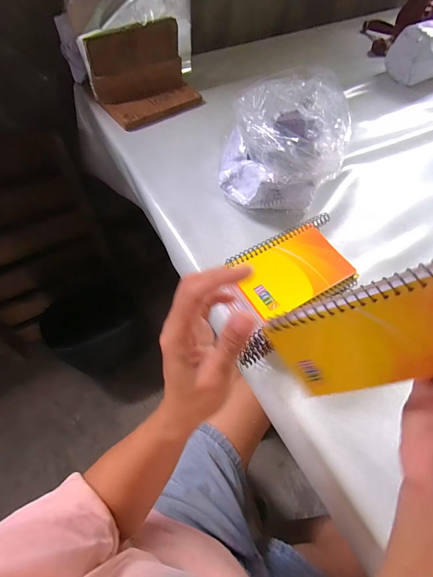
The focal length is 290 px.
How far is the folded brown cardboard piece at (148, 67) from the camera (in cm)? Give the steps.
Edges: (122, 26), (155, 123)
Actual span ≈ 22.2 cm
Span in pixels = √((155 − 122)² + (123 − 26)²) = 102 px
Depth = focal length × actual span / span in pixels = 290 × 22.2 / 102 = 63.1 cm
